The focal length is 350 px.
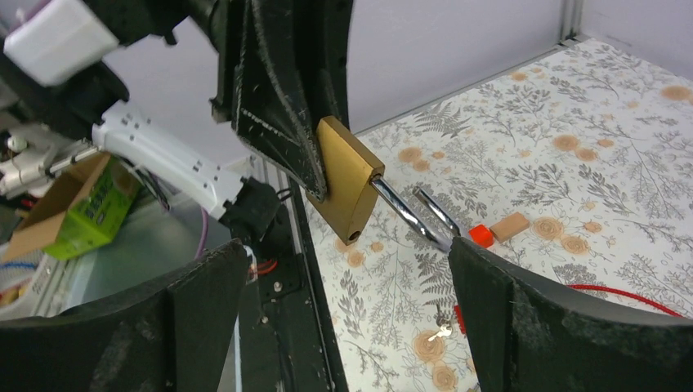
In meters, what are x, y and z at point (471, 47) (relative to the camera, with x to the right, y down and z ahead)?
(0.276, -0.347, 0.801)

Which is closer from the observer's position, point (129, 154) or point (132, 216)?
point (129, 154)

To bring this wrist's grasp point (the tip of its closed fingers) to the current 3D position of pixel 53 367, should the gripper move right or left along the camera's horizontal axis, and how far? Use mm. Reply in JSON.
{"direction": "left", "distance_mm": 46}

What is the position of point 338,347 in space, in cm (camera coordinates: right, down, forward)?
(-1.5, 20.0, 47.7)

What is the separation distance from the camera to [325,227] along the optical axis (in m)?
0.630

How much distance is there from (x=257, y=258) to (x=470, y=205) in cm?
36.4

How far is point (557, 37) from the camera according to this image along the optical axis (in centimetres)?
83.9

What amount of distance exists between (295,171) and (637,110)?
25.43 inches

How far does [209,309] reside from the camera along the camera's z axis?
0.354ft

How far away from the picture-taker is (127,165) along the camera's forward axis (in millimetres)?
750

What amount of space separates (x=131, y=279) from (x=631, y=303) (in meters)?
0.812

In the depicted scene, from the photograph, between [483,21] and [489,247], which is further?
[483,21]

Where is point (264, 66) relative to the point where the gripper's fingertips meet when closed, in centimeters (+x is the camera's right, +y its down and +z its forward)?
(-5.0, -9.7, 5.9)

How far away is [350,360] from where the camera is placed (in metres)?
0.462

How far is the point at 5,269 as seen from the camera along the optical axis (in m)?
1.049

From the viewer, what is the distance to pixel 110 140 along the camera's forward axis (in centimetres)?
45.4

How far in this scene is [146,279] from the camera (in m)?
0.681

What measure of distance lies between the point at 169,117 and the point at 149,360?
30.29 inches

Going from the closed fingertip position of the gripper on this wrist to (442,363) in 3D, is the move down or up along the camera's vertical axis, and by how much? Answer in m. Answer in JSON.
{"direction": "down", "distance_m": 0.180}

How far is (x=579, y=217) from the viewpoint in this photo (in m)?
0.495

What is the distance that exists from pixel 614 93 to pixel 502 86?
19.4 cm

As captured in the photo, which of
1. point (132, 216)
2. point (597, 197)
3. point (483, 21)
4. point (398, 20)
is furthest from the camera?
point (132, 216)

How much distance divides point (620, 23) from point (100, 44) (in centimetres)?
87.9

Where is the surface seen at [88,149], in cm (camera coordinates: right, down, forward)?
(-84.3, -16.2, 112.8)

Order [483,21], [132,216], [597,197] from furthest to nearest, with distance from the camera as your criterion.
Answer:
1. [132,216]
2. [483,21]
3. [597,197]

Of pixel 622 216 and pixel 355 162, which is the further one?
pixel 622 216

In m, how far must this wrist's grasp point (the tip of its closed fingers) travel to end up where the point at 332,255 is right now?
0.442
